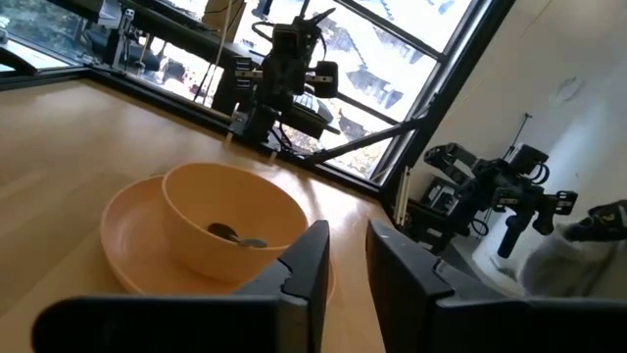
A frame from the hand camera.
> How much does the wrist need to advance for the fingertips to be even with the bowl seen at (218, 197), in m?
0.252
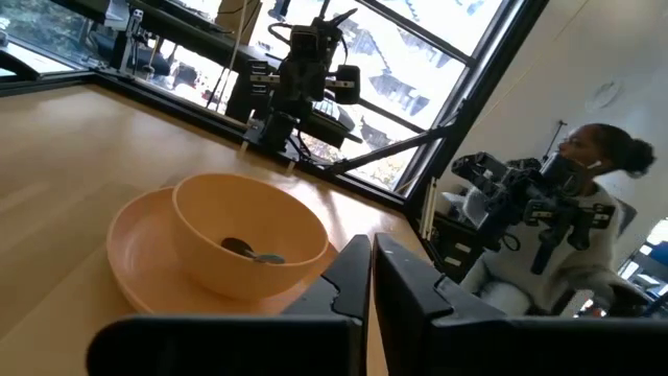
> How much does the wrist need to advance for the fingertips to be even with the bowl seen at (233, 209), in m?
0.252
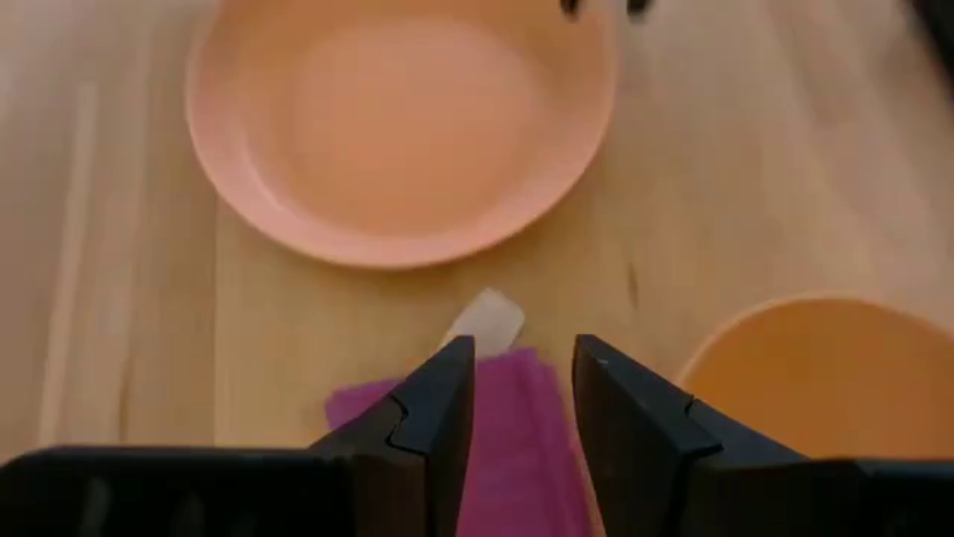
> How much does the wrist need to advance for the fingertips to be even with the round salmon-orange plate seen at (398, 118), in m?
0.213
